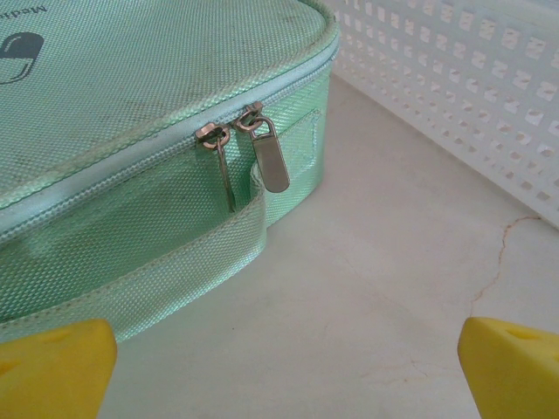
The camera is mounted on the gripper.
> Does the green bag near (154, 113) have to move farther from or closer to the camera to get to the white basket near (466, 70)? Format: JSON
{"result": "farther"}
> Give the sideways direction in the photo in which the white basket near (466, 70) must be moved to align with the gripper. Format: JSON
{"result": "left"}
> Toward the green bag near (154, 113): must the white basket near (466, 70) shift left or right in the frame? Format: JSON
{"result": "left"}
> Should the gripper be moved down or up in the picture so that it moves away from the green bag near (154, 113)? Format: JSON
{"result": "down"}
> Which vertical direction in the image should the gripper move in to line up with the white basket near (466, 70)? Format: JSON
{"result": "up"}
